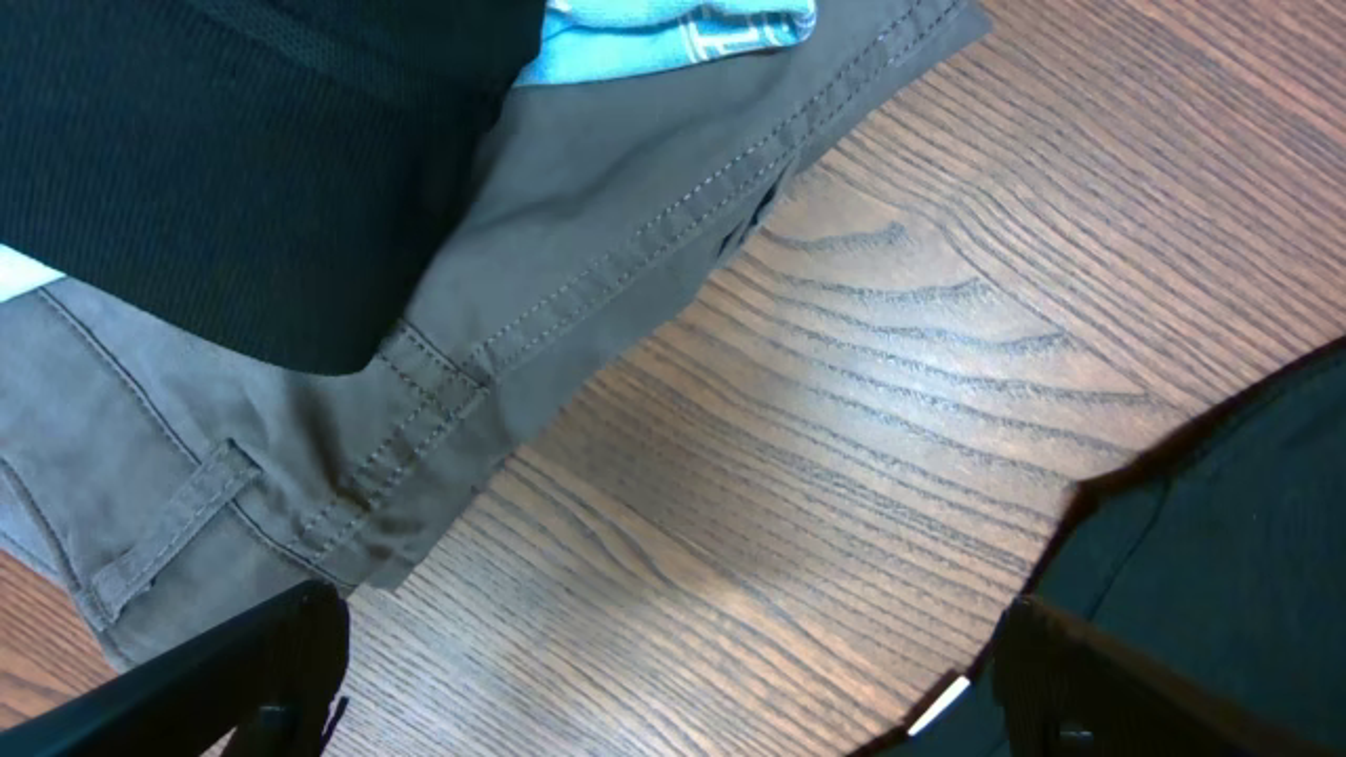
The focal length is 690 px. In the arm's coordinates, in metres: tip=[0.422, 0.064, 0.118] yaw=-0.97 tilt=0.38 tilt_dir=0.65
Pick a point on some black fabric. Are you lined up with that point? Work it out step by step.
Black fabric: at (1199, 564)
Where the gripper would land: (680, 457)
Offset right in the picture ≈ 0.163 m
Offset up in the picture ≈ -0.031 m
Picture right, in the arm's axes = (cos(yaw), sin(yaw)) = (cos(-0.97), sin(-0.97)) = (0.565, -0.825)
Picture up, in the arm's axes = (-sin(yaw), cos(yaw)) = (0.825, 0.565)
Move = offset right · picture right + offset up · picture up = 0.163 · (0.565, -0.825) + (-0.031) · (0.825, 0.565) = (0.067, -0.152) m
New position = tip + move = (0.422, 0.064) + (0.067, -0.152) = (0.489, -0.088) m
Distance to move = √(0.067² + (-0.152)²) = 0.166 m
Lined up (within 0.02 m)? 0.166 ≥ 0.02, so no
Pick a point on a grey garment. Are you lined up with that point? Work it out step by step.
Grey garment: at (217, 476)
Where the gripper would land: (680, 457)
Offset right in the picture ≈ -0.102 m
Offset up in the picture ≈ 0.007 m (as if seen from straight overhead; perspective puts the point's pixel below the landing spot)
Picture right, in the arm's axes = (cos(yaw), sin(yaw)) = (cos(-0.97), sin(-0.97)) = (0.565, -0.825)
Picture up, in the arm's axes = (-sin(yaw), cos(yaw)) = (0.825, 0.565)
Move = offset right · picture right + offset up · picture up = -0.102 · (0.565, -0.825) + 0.007 · (0.825, 0.565) = (-0.052, 0.088) m
New position = tip + move = (0.422, 0.064) + (-0.052, 0.088) = (0.370, 0.152) m
Distance to move = √((-0.052)² + 0.088²) = 0.102 m
Lined up (within 0.02 m)? 0.102 ≥ 0.02, so no
